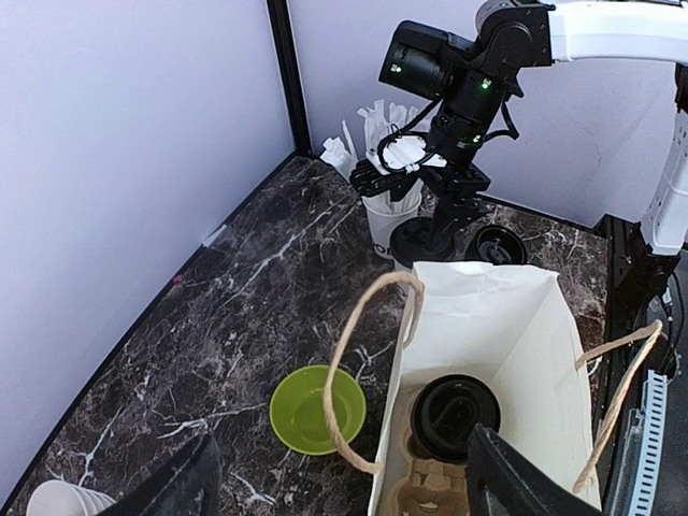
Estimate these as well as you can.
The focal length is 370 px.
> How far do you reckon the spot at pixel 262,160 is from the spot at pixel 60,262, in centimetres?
Around 48.8 centimeters
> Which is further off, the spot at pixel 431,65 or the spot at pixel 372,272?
The spot at pixel 372,272
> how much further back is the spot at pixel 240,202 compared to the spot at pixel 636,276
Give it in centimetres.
Around 34.9 centimeters
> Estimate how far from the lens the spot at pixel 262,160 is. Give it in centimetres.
Around 79.7 centimeters
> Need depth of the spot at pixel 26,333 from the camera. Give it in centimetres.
Around 39.7 centimeters
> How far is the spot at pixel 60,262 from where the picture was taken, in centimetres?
Around 43.5 centimeters
